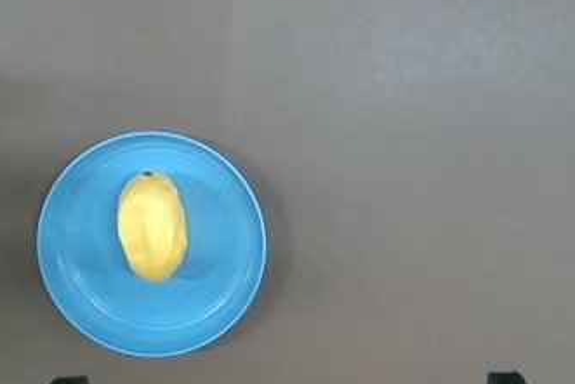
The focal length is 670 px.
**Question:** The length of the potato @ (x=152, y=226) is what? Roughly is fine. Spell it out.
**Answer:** nine centimetres

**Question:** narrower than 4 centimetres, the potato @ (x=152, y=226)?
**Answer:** no

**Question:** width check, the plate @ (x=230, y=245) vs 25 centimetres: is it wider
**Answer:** no

